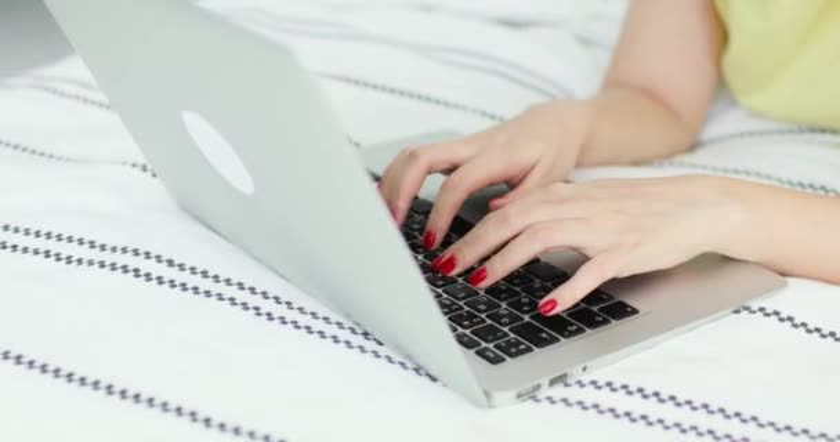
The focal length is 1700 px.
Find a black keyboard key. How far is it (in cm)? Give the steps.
Position in the image: (533, 334)
Endpoints: (510, 328), (558, 341)
Size in pixels = √((558 − 510)² + (341 − 328)²) = 50 px
Physical size ≈ 2.6 cm
Depth = focal length × physical size / size in pixels = 1700 × 2.6 / 50 = 88.4 cm
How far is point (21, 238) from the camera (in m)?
0.972
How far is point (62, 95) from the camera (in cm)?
121.5
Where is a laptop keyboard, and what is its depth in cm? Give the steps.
Position in the image: (504, 301)
Endpoints: (402, 232), (626, 318)
Size in pixels = √((626 − 402)² + (318 − 232)²) = 240 px
Physical size ≈ 12.6 cm
Depth = focal length × physical size / size in pixels = 1700 × 12.6 / 240 = 89.2 cm
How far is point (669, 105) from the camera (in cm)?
126.3
